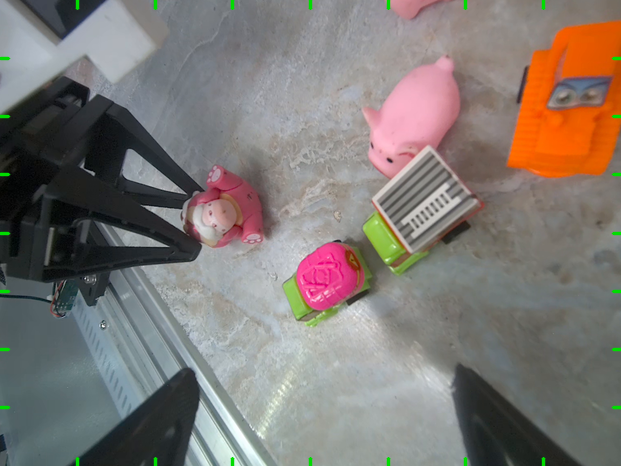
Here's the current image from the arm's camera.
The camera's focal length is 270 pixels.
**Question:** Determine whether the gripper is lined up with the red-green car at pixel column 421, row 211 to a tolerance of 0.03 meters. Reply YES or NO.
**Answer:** NO

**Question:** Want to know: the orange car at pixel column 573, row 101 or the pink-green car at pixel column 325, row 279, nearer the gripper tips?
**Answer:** My pick is the pink-green car.

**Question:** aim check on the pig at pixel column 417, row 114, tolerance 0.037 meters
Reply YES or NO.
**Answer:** NO

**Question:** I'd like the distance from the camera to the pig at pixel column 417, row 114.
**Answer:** Maybe 0.113 meters.

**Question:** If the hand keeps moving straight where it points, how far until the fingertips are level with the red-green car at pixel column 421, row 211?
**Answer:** 0.030 meters or so.

